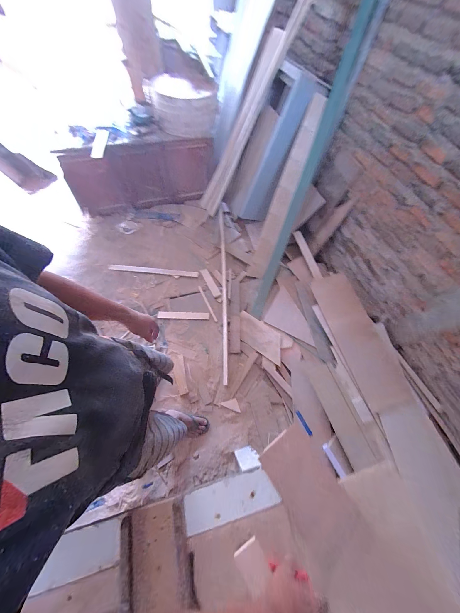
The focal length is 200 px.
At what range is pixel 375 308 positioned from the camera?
1.360 m

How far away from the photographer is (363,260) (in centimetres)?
135.4

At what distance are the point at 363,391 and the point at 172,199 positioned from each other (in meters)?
2.169

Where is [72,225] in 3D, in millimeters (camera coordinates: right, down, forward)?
(-1361, -703, 1736)

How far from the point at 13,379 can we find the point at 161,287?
1458mm

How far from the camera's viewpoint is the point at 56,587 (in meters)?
0.379

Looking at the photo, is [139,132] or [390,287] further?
[139,132]

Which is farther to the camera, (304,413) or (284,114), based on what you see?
(284,114)

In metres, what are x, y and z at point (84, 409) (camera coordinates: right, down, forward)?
(-0.169, 0.119, 0.234)

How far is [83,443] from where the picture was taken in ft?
0.708

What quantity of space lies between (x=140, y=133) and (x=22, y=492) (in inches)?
82.19

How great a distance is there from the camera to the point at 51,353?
211 mm

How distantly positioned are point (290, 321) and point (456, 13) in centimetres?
151.5

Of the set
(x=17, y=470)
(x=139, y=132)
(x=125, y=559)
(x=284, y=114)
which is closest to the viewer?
(x=17, y=470)

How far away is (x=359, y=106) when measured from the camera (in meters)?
1.085

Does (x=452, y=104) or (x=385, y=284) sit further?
(x=385, y=284)

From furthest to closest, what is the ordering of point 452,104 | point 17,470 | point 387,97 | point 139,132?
point 139,132
point 387,97
point 452,104
point 17,470

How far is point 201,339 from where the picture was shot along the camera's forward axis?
1.412m

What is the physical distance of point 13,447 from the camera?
153mm

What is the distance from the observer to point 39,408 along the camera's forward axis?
0.607 ft

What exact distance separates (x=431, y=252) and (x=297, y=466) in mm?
1291

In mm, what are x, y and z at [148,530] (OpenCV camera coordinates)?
(-169, 467, 418)

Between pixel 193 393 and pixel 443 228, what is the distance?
1.548 m
